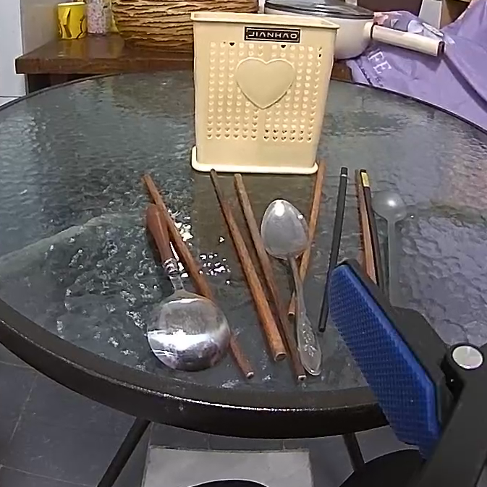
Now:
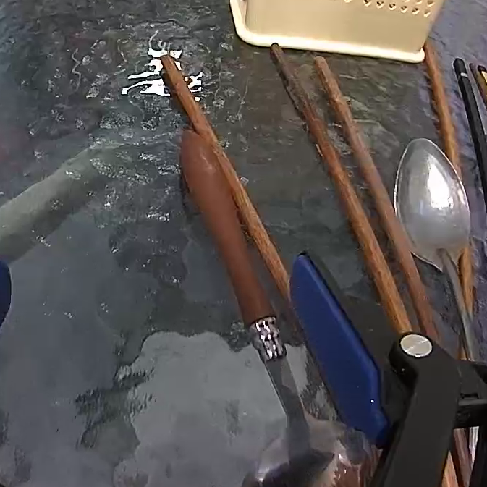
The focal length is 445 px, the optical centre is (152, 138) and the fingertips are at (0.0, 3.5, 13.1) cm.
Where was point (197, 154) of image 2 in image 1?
[153, 213]
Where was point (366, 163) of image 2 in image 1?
[248, 216]
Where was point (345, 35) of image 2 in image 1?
[258, 161]
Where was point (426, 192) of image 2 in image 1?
[275, 222]
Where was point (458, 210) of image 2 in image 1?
[295, 229]
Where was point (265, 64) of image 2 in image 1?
[205, 181]
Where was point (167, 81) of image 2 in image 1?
[146, 188]
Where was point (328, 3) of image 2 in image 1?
[243, 142]
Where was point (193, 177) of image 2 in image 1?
[149, 223]
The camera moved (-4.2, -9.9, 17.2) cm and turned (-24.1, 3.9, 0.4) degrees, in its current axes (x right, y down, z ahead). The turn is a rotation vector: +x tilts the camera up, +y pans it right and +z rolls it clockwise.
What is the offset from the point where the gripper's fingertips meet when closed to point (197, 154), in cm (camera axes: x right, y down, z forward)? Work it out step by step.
Match in image 1: (153, 213)
Lens distortion: small
Without the rotation = (153, 213) rotated by (24.1, -3.9, -0.4) degrees = (122, 23)
Parallax in y = 23 - 154 = -131 px
Pixels from centre = 23 - 138 = -115 px
Depth = (focal length * move down - pixels from centre * move ahead) / parallax = (445 * (-9.9) - (-115) * 17.2) / (-131) = (-4405.5 - (-1978)) / (-131) = -2427.5 / (-131) = 18.5 cm
Right of the camera = (x - centre x) * depth / focal length = (197 - 152) * 18.5 / 445 = 1.9 cm
Down from the camera = (y - centre y) * depth / focal length = (154 - 138) * 18.5 / 445 = 0.7 cm
From the fingertips = (right, down, depth) - fingertips = (1.9, 0.7, 18.5) - (0.0, 3.5, 13.1) = (1.9, -2.8, 5.4) cm
If I closed now, would that point be between the fingertips? no
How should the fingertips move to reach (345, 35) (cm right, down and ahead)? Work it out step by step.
Match in image 1: (258, 161)
Lens distortion: too large to triangulate
Depth ≈ 25.2 cm
Right of the camera ≈ 12.0 cm
Down from the camera ≈ -6.4 cm
From the fingertips = (right, down, depth) - fingertips = (12.0, -6.4, 25.2) - (0.0, 3.5, 13.1) = (12.0, -9.9, 12.1) cm
If I closed now, would that point be between the fingertips? no
